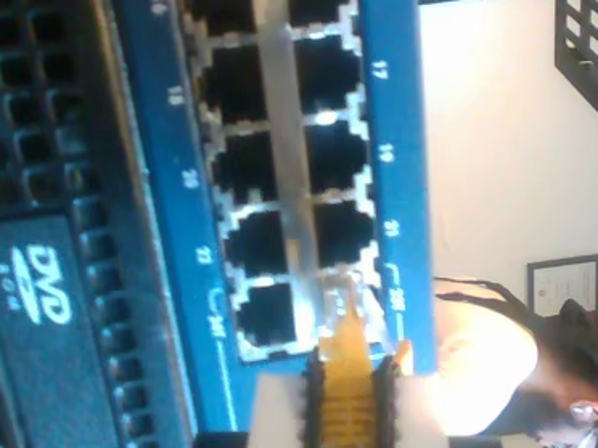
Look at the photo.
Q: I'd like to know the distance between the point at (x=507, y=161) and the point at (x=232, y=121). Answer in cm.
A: about 316.7 cm
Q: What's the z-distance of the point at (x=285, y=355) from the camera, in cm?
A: about 17.2 cm
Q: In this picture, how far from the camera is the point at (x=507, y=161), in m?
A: about 3.232 m
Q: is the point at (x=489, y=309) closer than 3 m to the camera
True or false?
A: true
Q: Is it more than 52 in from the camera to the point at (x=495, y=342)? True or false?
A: true
